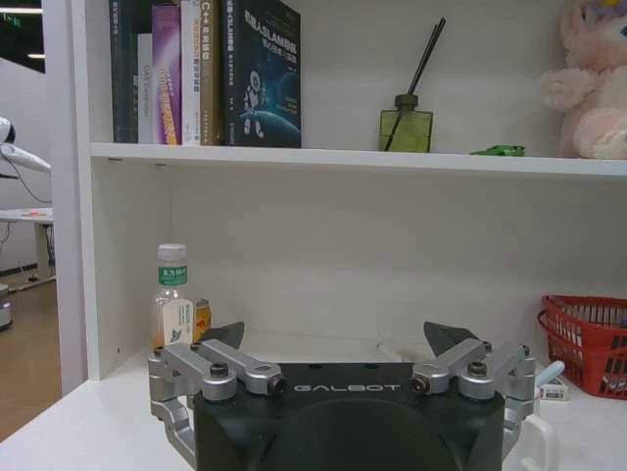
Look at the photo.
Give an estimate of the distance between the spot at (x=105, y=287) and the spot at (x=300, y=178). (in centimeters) 37.9 cm
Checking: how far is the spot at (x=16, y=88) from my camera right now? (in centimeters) 402.1 cm
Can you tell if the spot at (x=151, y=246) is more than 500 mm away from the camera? Yes
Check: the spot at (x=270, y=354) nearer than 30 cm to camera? No
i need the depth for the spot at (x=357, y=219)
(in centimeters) 73.9 cm
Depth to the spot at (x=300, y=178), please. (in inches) 29.0 in
